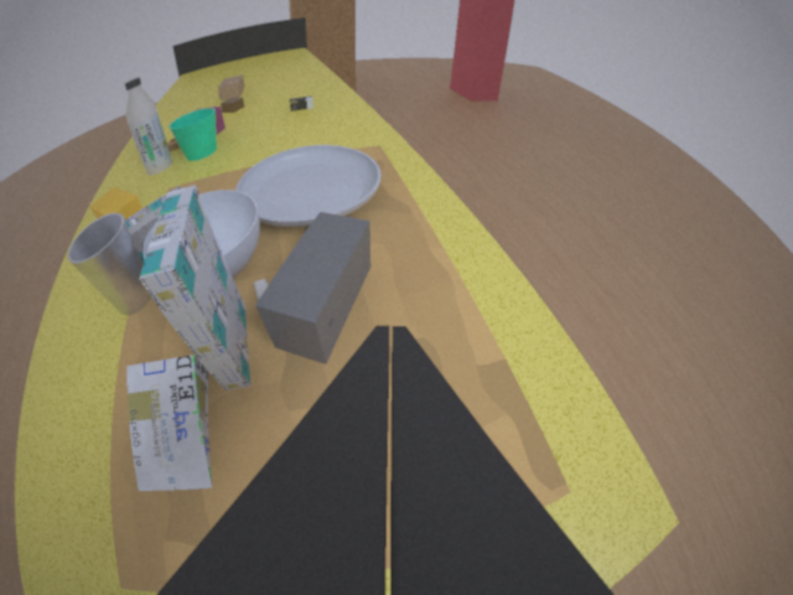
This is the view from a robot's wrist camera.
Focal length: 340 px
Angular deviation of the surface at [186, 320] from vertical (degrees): 0
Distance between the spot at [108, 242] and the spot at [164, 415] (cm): 21.2
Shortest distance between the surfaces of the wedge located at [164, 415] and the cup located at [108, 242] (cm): 9.0
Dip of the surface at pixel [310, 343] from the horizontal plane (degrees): 90
